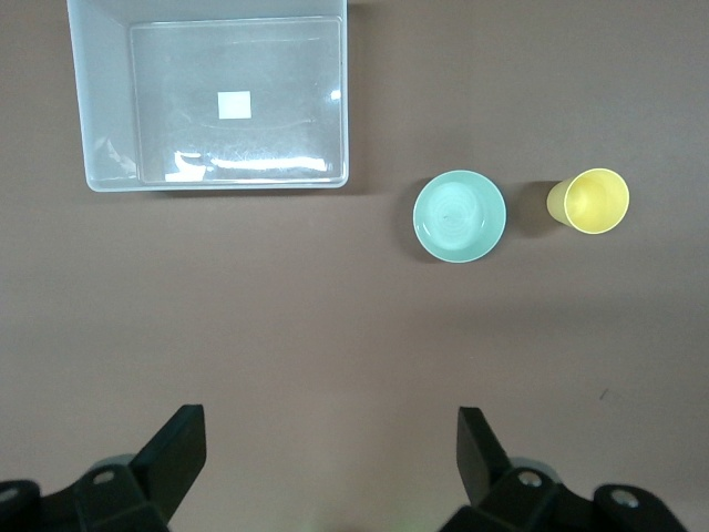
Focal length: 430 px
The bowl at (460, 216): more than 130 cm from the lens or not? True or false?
false
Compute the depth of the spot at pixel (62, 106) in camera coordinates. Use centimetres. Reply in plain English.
It's 60.0 cm away.
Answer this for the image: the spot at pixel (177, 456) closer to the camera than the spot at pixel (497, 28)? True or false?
true
